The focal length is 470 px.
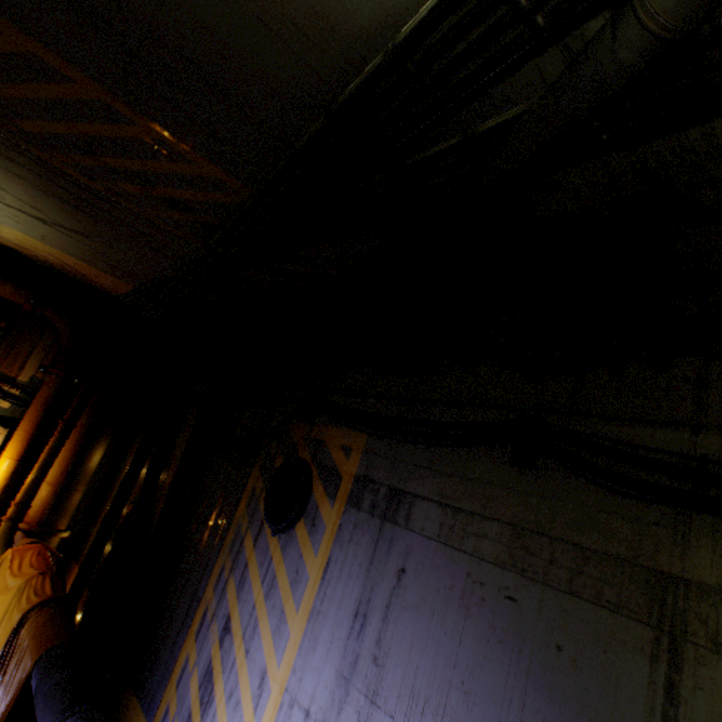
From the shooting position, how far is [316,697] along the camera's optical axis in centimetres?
414

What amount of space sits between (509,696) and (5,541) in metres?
9.14

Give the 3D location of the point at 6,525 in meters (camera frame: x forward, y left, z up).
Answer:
(8.83, 6.07, -2.78)

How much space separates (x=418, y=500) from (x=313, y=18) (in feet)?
11.5

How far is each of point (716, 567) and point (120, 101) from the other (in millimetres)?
4877

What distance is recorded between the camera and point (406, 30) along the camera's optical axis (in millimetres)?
2043

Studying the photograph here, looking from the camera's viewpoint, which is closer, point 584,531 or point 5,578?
point 584,531

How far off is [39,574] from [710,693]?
8.49 metres

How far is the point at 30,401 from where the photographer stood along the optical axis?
10.0 metres

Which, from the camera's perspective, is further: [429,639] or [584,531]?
[429,639]

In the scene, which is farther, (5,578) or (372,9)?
(5,578)

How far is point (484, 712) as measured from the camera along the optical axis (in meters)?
3.07

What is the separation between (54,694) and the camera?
516 centimetres

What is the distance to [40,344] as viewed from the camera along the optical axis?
1012 cm

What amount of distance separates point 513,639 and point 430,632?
0.68m

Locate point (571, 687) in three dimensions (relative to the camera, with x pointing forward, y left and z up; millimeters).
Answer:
(2752, -1196, -1815)

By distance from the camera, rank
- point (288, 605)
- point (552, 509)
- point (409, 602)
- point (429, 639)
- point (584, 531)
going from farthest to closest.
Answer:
point (288, 605)
point (409, 602)
point (429, 639)
point (552, 509)
point (584, 531)

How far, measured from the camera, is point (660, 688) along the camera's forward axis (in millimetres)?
2445

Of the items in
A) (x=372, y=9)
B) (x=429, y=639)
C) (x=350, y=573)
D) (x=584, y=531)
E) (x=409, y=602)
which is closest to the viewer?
(x=372, y=9)

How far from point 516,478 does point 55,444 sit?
29.2 ft

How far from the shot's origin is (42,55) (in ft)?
11.0

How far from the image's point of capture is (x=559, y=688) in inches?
110

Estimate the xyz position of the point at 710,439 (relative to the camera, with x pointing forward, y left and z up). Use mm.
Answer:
(2646, -2014, -441)
